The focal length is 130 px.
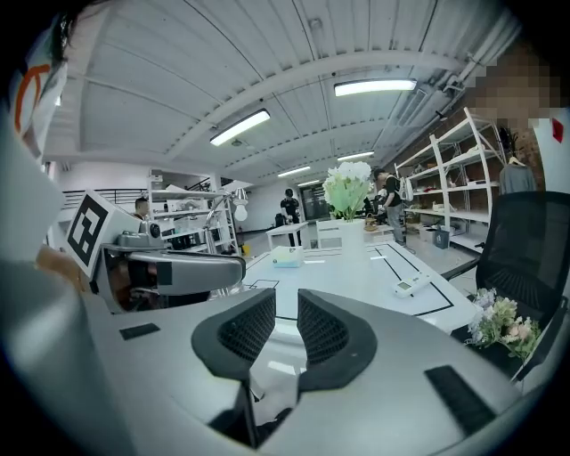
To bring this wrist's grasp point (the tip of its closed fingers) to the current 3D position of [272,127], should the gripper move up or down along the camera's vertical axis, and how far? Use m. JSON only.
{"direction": "up", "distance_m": 2.111}

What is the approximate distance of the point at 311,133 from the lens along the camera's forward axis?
2.97 m

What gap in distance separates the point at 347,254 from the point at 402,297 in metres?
0.19

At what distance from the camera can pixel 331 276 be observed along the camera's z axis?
0.44 metres

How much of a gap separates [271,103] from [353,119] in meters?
1.93

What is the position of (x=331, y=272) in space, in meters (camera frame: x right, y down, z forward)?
(0.165, 0.181, 0.468)

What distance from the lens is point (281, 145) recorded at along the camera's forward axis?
10.896 feet

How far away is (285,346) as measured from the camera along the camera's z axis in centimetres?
22.1

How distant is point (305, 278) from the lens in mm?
461

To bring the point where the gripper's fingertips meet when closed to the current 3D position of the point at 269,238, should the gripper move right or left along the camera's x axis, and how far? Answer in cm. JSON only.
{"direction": "left", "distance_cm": 31.2}

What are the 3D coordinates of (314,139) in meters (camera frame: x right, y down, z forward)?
(0.737, -2.237, 3.208)

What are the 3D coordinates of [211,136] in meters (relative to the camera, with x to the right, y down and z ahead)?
(-1.558, -1.787, 2.278)

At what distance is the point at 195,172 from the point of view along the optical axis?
3.15 m

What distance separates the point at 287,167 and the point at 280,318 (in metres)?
5.21

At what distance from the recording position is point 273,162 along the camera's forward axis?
172.08 inches

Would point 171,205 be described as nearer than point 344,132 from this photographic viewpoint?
Yes

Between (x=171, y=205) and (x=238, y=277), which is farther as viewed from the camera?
(x=171, y=205)

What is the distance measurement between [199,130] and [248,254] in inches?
131.22

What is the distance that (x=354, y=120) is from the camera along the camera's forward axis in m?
2.48

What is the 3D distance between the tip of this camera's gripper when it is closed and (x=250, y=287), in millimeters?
410

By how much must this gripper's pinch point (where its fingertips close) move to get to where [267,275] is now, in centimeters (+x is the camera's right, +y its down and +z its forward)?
(-7.3, 16.2, 42.2)

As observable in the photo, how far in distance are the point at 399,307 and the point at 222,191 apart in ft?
12.91

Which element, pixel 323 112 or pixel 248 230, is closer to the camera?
pixel 323 112

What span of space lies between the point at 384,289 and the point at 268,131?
329.4 cm

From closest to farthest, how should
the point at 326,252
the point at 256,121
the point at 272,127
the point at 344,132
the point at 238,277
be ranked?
1. the point at 238,277
2. the point at 326,252
3. the point at 256,121
4. the point at 272,127
5. the point at 344,132

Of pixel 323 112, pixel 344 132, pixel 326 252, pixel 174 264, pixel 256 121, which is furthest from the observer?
pixel 344 132

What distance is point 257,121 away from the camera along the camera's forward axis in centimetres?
173.9
